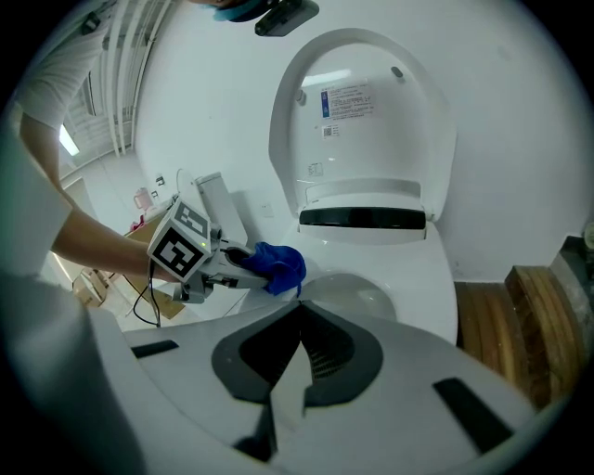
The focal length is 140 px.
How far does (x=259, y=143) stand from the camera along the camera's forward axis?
56.8cm

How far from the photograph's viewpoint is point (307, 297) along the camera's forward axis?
40.4cm

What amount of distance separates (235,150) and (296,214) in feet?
1.833

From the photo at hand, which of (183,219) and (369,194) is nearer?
(183,219)

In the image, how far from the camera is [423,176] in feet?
0.822

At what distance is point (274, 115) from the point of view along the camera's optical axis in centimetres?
31.4

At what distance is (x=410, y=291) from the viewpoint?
0.630 ft

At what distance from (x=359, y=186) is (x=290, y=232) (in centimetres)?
22.6

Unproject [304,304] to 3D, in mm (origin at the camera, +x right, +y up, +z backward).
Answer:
(4, -51, -95)

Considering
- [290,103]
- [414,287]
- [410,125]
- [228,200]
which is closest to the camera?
[414,287]

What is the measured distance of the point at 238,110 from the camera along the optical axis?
517 millimetres

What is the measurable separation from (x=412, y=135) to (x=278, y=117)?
1.137 feet

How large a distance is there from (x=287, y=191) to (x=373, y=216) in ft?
0.817

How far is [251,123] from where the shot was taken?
1.740 feet

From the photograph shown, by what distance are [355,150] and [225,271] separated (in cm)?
38.4

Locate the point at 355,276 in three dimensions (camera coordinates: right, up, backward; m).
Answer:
(0.118, -0.090, -0.273)

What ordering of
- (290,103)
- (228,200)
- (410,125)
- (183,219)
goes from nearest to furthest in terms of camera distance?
(183,219), (410,125), (290,103), (228,200)

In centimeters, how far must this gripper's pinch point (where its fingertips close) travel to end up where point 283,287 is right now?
14.7

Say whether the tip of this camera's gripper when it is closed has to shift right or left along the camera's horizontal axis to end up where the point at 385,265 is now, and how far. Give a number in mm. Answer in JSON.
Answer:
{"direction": "right", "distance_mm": 176}

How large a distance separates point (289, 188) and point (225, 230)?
497mm

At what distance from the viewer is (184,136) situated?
0.804 meters

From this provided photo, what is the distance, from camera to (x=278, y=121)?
331mm

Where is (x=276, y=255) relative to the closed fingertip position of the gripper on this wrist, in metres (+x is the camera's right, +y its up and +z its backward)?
(-0.035, 0.013, -0.146)

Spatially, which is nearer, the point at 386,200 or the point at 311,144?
the point at 386,200

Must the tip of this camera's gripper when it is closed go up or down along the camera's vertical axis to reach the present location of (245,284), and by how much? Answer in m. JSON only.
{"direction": "down", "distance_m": 0.028}

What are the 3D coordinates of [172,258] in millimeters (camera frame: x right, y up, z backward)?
(-155, -30, -136)

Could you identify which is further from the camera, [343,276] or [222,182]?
[222,182]
